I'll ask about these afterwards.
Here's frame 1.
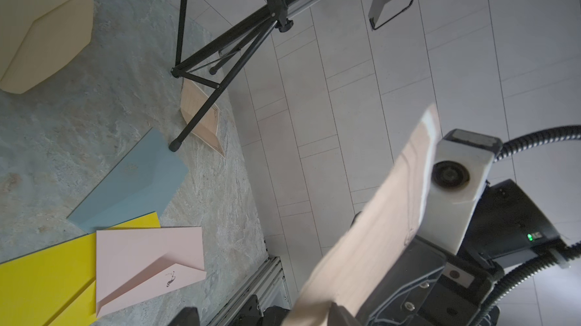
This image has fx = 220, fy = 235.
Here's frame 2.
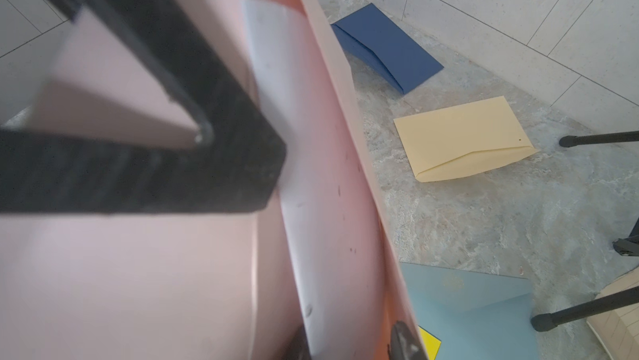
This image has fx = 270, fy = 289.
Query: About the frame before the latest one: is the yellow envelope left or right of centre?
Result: left
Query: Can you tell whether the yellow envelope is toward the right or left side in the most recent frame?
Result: right
